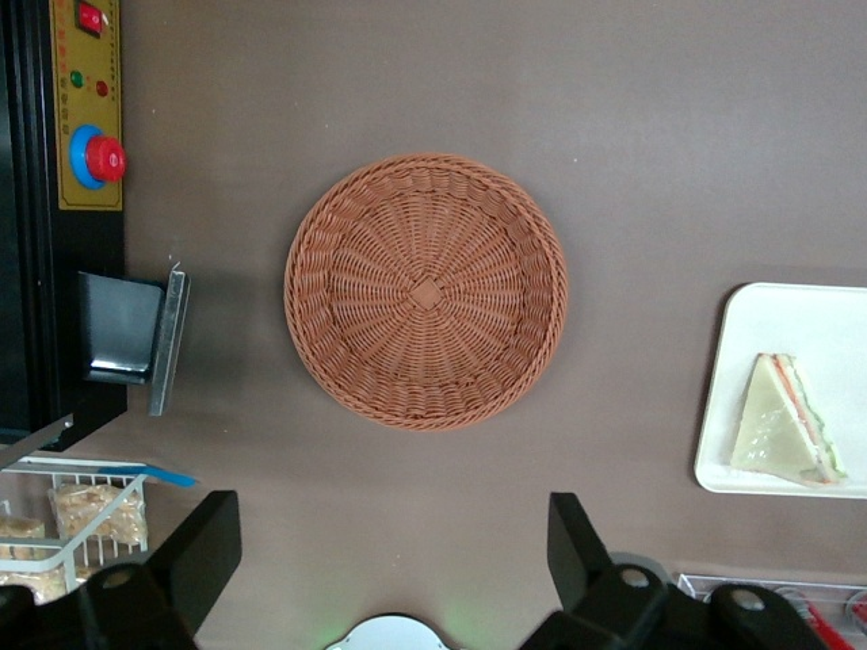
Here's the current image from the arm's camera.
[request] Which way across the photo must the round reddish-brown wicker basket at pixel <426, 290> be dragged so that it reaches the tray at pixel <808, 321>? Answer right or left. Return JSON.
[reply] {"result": "right"}
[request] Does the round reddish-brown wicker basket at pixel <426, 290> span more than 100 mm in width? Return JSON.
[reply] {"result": true}
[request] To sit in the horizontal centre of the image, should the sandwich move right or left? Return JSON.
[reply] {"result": "left"}
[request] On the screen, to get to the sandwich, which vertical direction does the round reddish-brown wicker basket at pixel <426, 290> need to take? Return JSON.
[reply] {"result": "down"}
